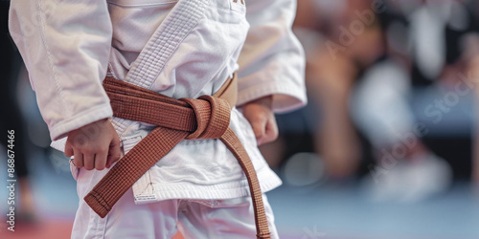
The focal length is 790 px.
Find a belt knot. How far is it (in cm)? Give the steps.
Location: (209, 117)
Endpoints: (208, 96), (211, 138)
Span in the image = sqrt((211 - 208)^2 + (138 - 96)^2) = 42 px
True span ≈ 5.8 cm
Depth = focal length * true span / span in the image = 790 * 5.8 / 42 = 109.1 cm
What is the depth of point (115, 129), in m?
1.047
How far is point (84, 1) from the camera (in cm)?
101.7
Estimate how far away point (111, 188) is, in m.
1.027
